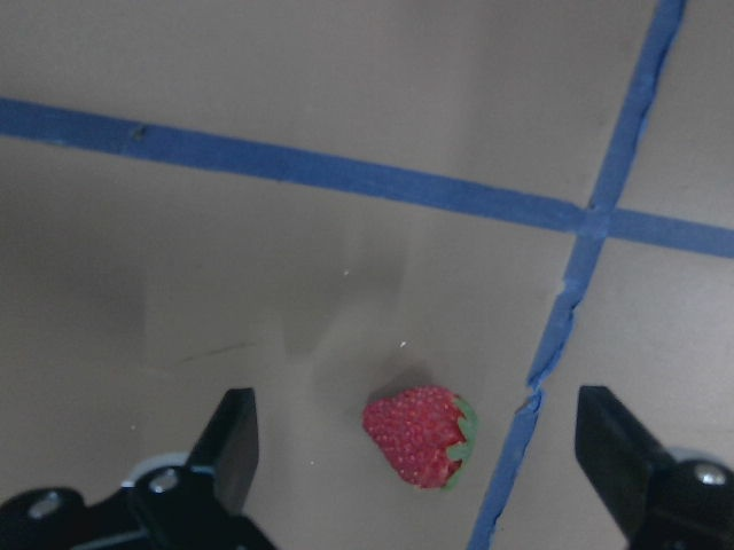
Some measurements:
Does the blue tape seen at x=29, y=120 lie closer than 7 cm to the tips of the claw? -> no
